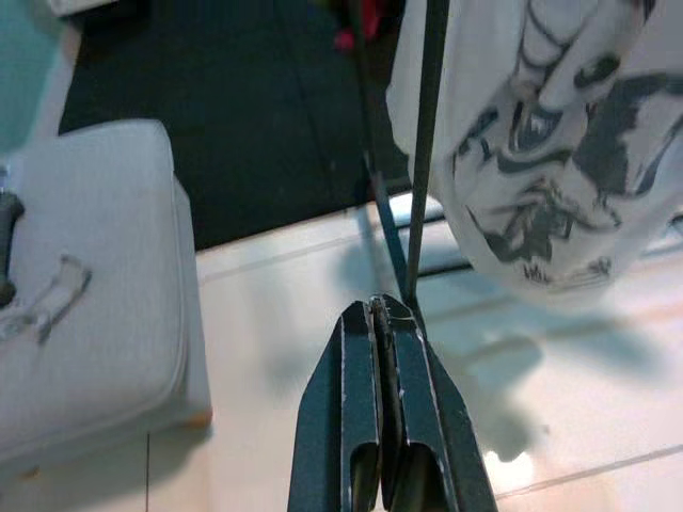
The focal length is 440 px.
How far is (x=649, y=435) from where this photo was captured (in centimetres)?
69.6

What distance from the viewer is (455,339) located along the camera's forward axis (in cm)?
82.7

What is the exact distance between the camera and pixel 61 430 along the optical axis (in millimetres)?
524

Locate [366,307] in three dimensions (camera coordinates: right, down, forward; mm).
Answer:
(5, 11, 97)

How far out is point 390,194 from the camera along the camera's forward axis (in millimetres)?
1009

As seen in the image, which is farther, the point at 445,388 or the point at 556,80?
the point at 556,80

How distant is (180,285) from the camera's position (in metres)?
0.642

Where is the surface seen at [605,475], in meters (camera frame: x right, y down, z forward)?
(0.409, 0.343, 0.678)

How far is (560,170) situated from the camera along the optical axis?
0.427m

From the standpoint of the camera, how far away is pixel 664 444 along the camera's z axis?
68.6 cm

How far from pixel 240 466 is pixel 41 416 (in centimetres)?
35.4

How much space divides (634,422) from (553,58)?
63.6 cm

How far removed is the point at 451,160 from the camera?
1.670 feet

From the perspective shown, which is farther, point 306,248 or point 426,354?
point 306,248

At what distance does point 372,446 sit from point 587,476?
2.589 ft

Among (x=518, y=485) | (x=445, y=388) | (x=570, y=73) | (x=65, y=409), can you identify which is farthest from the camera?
(x=518, y=485)

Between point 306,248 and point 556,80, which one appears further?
point 306,248

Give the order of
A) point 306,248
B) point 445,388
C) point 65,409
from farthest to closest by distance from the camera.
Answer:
point 306,248
point 65,409
point 445,388

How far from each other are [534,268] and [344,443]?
50.9 cm

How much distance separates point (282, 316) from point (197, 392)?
10.25 inches

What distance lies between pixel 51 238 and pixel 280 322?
42.5 cm

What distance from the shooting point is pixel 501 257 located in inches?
22.10

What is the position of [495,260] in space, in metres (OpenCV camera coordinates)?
(0.198, 0.006, 0.569)
